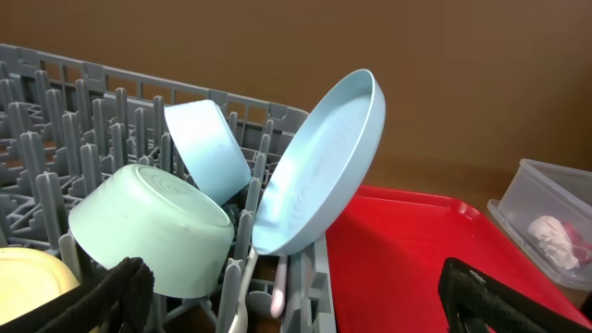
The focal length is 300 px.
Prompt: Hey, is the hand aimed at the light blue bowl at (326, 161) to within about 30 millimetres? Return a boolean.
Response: False

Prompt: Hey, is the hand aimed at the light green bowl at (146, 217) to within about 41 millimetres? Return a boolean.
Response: False

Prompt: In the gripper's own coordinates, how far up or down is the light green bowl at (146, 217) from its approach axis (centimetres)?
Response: down by 3.6

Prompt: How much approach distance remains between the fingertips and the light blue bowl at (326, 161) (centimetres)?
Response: 19.9

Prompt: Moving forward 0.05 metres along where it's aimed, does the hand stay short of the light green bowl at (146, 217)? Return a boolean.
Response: True

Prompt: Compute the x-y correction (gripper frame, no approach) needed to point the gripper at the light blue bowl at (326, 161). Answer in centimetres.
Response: right by 2.9, down by 5.4

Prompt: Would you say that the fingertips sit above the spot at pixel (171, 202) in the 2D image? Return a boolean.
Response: False

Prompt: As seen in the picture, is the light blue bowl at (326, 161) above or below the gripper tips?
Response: Above

